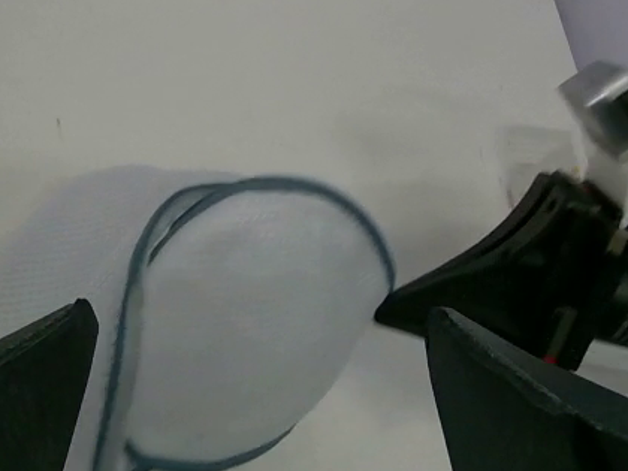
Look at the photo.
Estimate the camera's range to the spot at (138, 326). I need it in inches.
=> 12.5
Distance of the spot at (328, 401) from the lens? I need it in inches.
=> 16.6
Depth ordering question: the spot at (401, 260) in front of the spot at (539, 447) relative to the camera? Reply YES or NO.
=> NO
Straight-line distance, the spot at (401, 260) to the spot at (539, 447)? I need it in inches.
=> 16.8
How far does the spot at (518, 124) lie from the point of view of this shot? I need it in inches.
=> 27.7
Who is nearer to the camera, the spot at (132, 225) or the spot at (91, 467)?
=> spot at (91, 467)
